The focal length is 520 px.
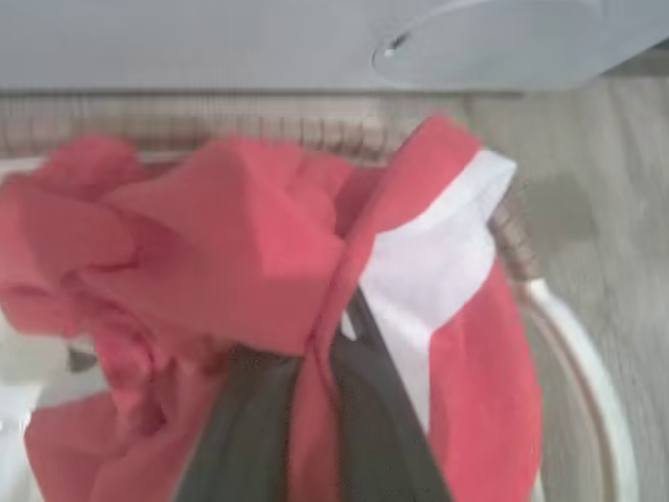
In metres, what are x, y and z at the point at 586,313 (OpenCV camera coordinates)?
(0.197, 0.049, 0.414)

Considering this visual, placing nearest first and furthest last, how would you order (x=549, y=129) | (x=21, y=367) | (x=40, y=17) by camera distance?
(x=40, y=17)
(x=21, y=367)
(x=549, y=129)

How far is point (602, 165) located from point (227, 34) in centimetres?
36.2

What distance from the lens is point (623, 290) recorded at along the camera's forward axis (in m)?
0.428

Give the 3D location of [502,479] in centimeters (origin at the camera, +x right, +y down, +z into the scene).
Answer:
(3.4, 4.6, 10.9)

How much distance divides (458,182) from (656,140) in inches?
18.00

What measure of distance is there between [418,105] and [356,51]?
0.334 feet

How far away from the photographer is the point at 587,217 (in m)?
0.429

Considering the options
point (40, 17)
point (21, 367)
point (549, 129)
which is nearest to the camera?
point (40, 17)

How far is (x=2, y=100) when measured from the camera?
0.779 ft

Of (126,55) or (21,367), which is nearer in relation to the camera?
(126,55)

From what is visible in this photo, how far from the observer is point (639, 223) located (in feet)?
1.461

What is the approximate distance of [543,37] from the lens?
238mm

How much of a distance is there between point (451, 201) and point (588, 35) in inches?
7.53

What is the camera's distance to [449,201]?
10.7 cm

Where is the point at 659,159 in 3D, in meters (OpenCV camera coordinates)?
(0.293, -0.083, 0.465)

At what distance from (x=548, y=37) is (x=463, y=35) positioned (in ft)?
0.145

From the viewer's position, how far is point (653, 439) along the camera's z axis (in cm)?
41.4

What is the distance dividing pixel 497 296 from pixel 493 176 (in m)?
0.026

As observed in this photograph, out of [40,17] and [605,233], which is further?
[605,233]

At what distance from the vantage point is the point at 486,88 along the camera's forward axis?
0.980 ft

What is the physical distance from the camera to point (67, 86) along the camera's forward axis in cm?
23.3

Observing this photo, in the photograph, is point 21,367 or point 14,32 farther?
point 21,367
